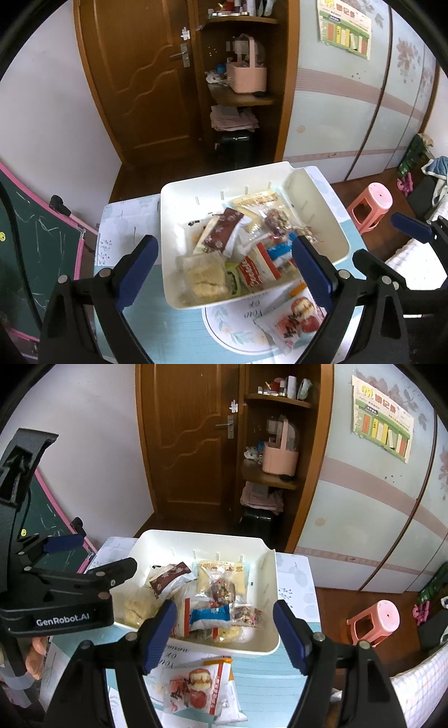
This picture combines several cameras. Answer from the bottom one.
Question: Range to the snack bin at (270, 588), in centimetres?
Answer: I'd say 31.6 cm.

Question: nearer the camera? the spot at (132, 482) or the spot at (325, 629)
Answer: That would be the spot at (325, 629).

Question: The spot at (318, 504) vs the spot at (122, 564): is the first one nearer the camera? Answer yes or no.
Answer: No.

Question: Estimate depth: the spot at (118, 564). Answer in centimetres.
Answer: Maybe 11.6 cm.

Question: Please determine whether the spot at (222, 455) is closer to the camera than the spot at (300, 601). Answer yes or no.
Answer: No.

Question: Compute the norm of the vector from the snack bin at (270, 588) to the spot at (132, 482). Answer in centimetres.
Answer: Roughly 142.4 cm in a straight line.

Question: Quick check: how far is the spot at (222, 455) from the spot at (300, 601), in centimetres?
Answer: Around 123.0 cm.

